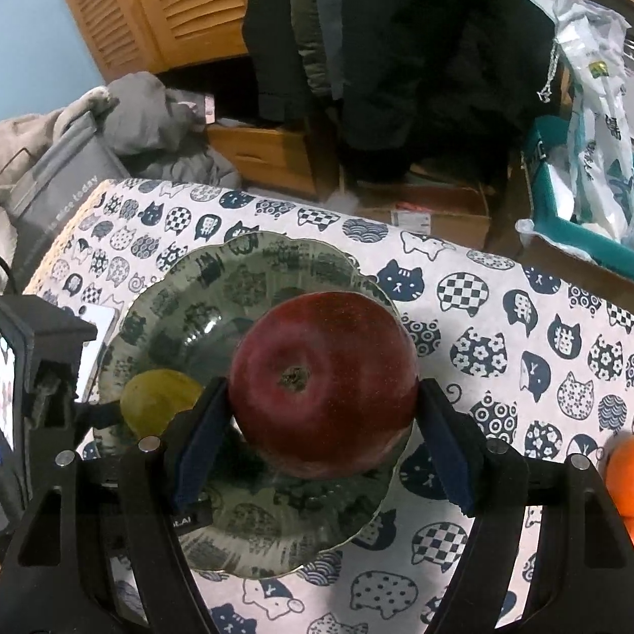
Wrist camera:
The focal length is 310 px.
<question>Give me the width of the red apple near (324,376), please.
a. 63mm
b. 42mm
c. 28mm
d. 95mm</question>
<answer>a. 63mm</answer>
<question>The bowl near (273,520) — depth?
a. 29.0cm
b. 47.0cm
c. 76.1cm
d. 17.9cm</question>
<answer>d. 17.9cm</answer>
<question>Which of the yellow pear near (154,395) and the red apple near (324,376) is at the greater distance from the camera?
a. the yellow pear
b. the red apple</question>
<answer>a. the yellow pear</answer>
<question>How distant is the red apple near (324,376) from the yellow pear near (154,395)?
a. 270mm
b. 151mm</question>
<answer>b. 151mm</answer>
